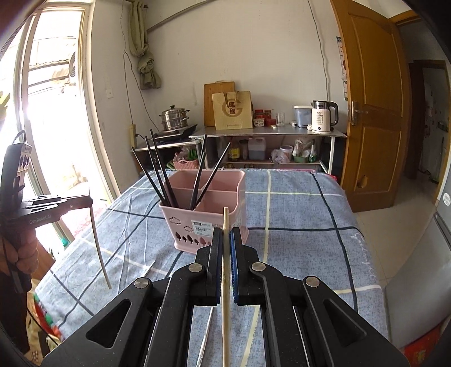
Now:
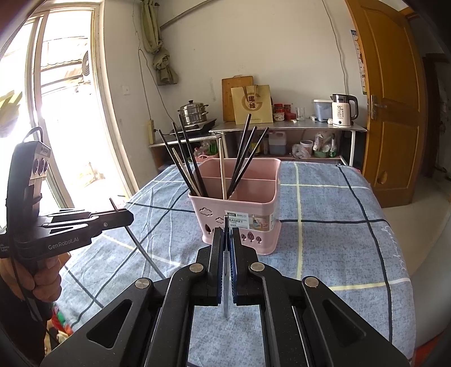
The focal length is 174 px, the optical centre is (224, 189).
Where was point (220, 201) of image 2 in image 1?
[187, 211]
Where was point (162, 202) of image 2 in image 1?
[139, 209]
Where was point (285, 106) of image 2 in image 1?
[265, 112]
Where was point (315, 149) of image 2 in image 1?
[294, 154]
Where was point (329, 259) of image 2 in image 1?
[293, 265]
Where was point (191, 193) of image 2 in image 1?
[161, 203]
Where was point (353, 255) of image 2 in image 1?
[319, 262]
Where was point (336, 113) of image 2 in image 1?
[315, 119]
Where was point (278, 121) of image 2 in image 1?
[258, 127]
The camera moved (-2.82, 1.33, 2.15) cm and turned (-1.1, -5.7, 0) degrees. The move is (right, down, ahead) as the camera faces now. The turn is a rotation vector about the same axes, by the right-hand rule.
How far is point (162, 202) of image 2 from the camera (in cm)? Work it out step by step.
Same point in image 1: (139, 209)
Lens distortion: too large to triangulate
Estimated depth ≈ 49.6 cm
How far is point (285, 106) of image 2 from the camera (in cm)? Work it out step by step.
Same point in image 1: (265, 112)
Lens distortion: too large to triangulate
Estimated depth ≈ 137.8 cm
